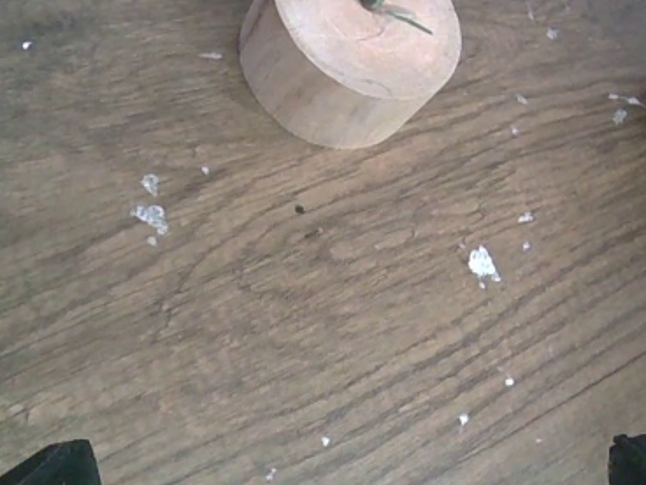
| the point at 415,287 depth from viewpoint (inches) | 13 |
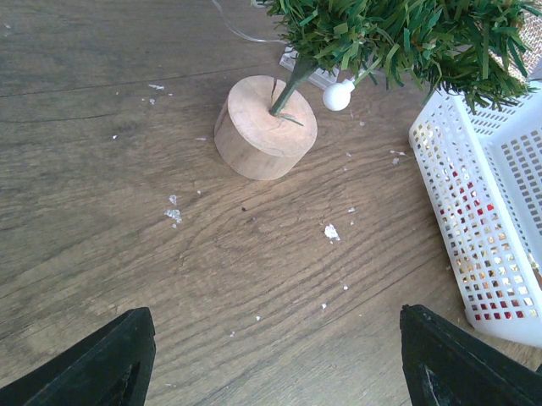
| the point at 361,287 depth from viewpoint (inches) | 14 |
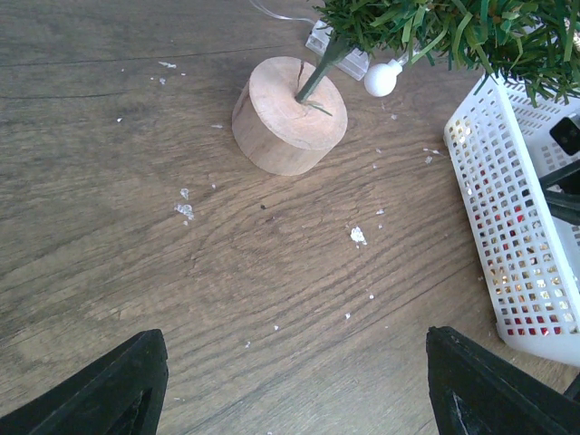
| the point at 305,291 depth from viewpoint (inches) | 12 |
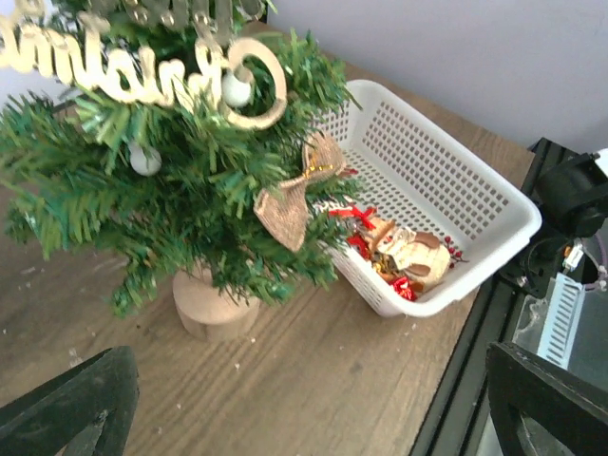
| the point at 546,299 depth from viewpoint (inches) | 20 |
